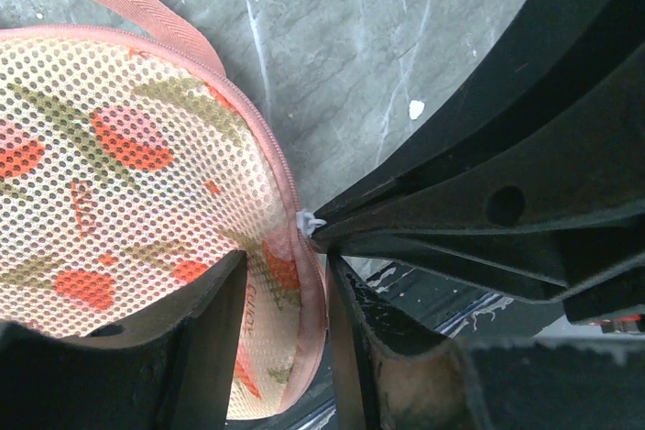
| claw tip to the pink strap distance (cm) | 11.9 |
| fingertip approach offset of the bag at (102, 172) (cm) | 1.7 |
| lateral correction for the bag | left |
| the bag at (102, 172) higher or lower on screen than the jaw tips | higher |
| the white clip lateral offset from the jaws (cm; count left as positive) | -0.8 |
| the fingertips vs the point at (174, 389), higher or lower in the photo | higher |
